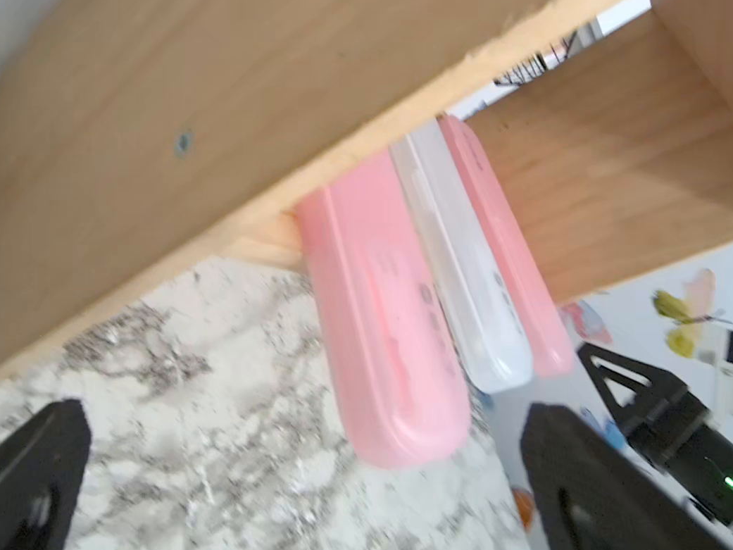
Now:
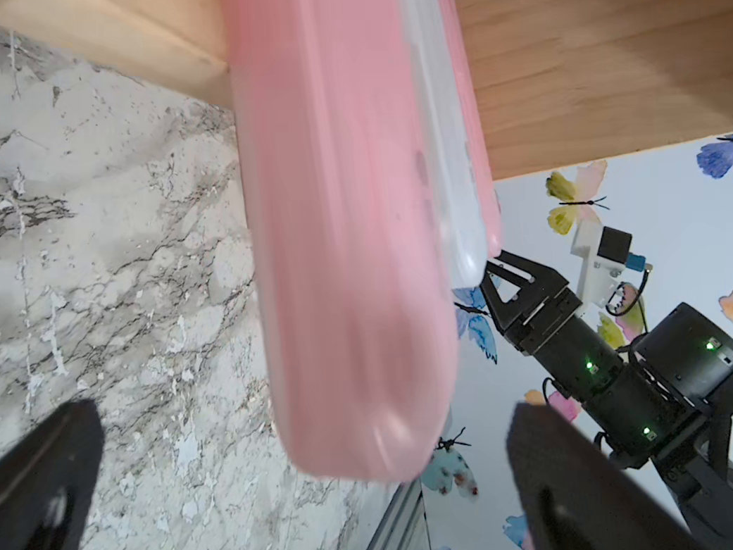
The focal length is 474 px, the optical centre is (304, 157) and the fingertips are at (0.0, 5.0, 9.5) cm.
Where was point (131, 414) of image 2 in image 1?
[266, 548]
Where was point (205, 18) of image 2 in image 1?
[291, 233]
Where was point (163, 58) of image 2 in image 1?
[271, 255]
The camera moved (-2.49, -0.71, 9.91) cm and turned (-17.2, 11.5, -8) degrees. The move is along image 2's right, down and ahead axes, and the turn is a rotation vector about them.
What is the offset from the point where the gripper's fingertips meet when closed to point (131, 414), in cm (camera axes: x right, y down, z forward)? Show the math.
Match in image 1: (266, 548)
Lens distortion: small, but non-square pixels can throw off triangulation
Depth by eye ≈ 30.7 cm
Right of the camera ≈ -11.2 cm
Down from the camera ≈ 15.6 cm
From the fingertips = (right, down, depth) - fingertips = (-11.2, 15.6, 30.7) - (0.0, 5.0, 9.5) = (-11.2, 10.6, 21.2) cm
Between the fingers? no
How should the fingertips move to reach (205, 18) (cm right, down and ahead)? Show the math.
Match in image 1: (291, 233)
Lens distortion: small, but non-square pixels can throw off triangulation
Depth by eye ≈ 8.3 cm
Right of the camera = (x - centre x) × depth / focal length = (205 - 304) × 8.3 / 474 = -1.7 cm
Down from the camera = (y - centre y) × depth / focal length = (18 - 157) × 8.3 / 474 = -2.4 cm
From the fingertips = (right, down, depth) - fingertips = (-1.7, -2.4, 8.3) - (0.0, 5.0, 9.5) = (-1.7, -7.4, -1.2) cm
Between the fingers? no
